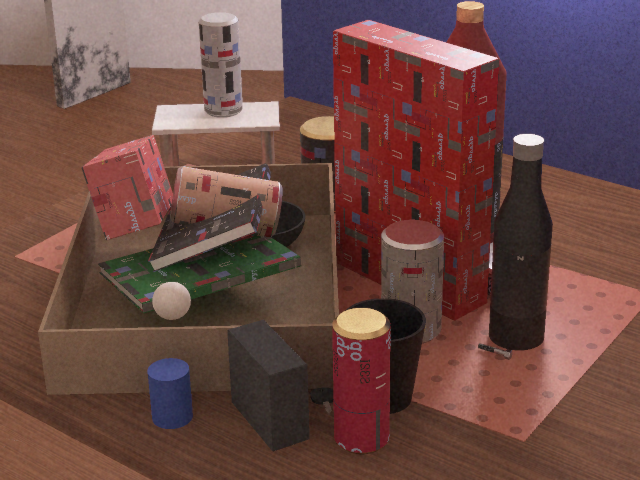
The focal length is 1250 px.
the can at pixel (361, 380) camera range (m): 1.14
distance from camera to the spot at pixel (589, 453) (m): 1.18
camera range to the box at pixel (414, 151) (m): 1.35
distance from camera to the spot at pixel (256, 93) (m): 4.24
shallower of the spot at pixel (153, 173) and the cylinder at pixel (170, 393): cylinder at pixel (170, 393)
